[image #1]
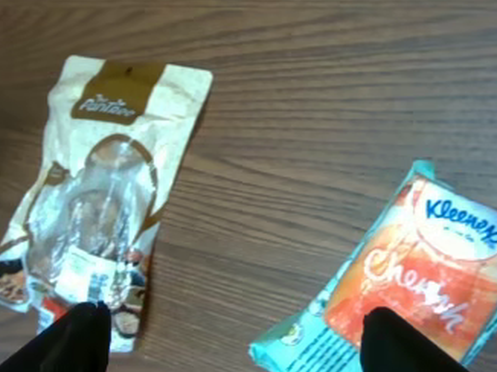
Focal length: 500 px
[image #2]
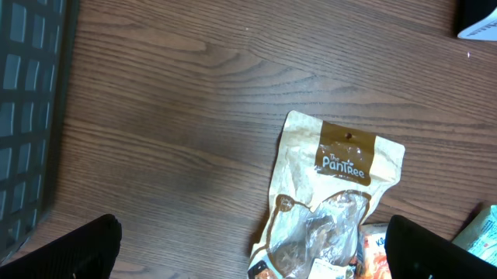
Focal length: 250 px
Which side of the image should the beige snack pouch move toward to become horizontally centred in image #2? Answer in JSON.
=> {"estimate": "left"}
